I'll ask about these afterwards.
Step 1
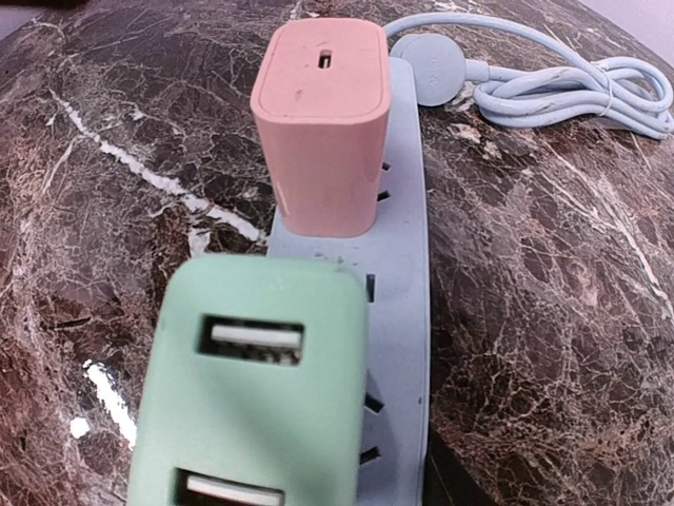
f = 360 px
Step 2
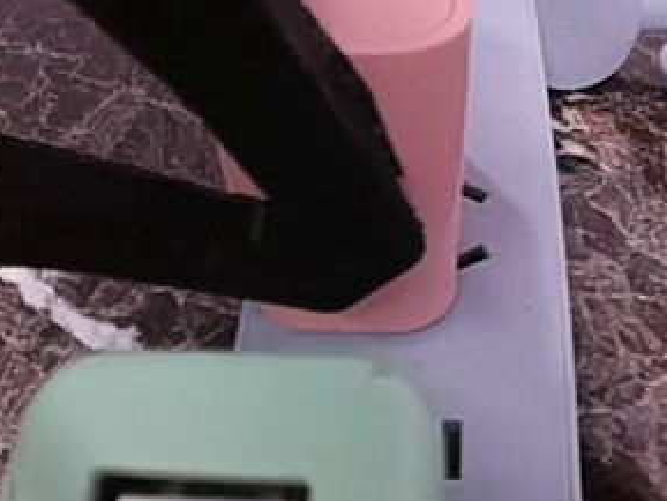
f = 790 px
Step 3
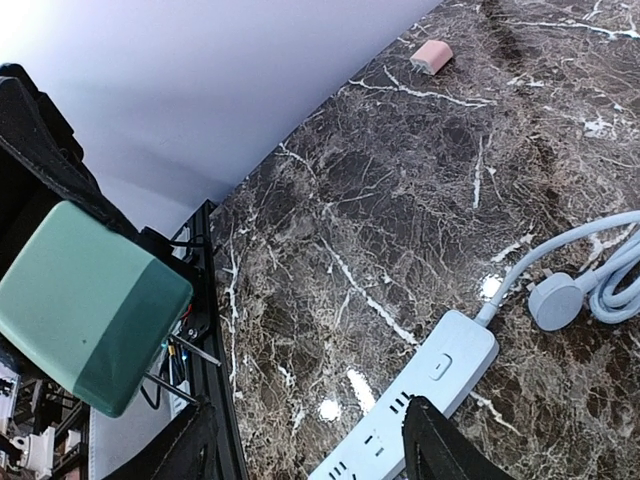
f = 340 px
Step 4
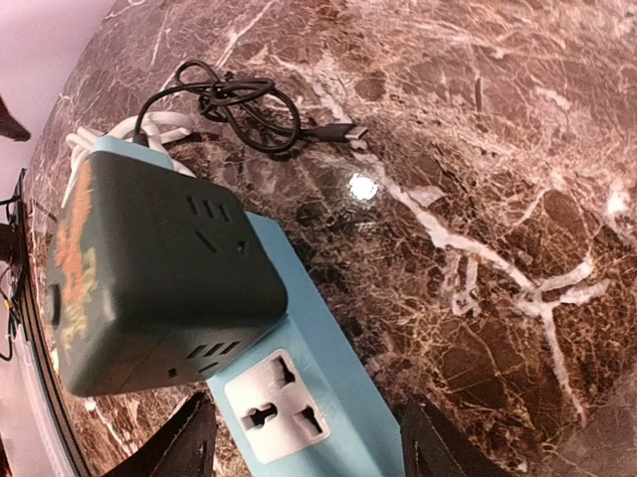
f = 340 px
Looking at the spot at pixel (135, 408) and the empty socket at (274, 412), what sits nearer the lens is the empty socket at (274, 412).
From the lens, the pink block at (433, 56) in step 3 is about 37.8 cm away.
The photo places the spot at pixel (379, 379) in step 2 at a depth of 4.3 cm.
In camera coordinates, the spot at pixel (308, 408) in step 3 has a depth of 28.6 cm.
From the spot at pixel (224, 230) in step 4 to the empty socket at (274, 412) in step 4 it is 6.4 cm.
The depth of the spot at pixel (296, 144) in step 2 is 6.7 cm.
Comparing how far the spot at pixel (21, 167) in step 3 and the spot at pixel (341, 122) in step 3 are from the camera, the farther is the spot at pixel (341, 122) in step 3.
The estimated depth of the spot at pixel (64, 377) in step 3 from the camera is 6.2 cm.
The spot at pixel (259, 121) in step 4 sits 17.4 cm from the camera.
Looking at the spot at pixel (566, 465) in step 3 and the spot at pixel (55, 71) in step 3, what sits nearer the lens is the spot at pixel (566, 465) in step 3.
